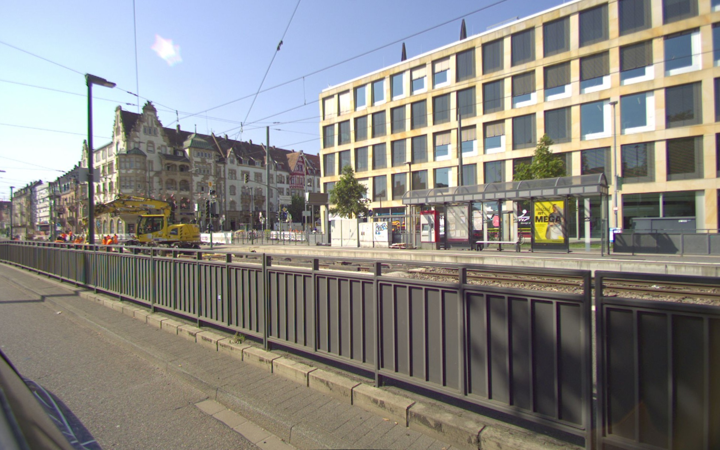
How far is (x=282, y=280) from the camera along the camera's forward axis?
8309 mm

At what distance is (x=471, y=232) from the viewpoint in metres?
17.9

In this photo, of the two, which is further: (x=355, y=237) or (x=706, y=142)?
(x=706, y=142)

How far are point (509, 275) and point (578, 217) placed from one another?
18.5 feet

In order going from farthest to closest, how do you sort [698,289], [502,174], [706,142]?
[502,174]
[706,142]
[698,289]

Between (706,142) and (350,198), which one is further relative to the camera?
(350,198)

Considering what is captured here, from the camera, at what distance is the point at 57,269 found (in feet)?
31.3

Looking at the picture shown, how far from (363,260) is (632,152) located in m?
24.8

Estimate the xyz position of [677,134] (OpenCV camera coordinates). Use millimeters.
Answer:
(22980, -6151, 26637)

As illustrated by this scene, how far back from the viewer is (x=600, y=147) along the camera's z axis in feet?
98.1

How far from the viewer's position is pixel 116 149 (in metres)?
72.0

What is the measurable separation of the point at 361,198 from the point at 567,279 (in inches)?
1099

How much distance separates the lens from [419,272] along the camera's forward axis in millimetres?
12200

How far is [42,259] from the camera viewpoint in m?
10.6

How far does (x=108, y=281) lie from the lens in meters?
6.96

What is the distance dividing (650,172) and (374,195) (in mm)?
26063

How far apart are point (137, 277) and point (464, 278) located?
855cm

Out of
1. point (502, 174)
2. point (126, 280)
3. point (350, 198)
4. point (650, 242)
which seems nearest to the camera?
point (126, 280)

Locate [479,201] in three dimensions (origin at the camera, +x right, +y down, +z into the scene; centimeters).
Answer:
(588, -100, 1766)

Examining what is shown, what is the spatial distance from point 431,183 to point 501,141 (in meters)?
7.97

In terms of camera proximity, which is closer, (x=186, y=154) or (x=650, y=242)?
(x=650, y=242)

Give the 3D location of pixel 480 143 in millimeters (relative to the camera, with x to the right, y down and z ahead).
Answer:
(12190, -7505, 36034)

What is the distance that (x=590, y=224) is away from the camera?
14760 millimetres
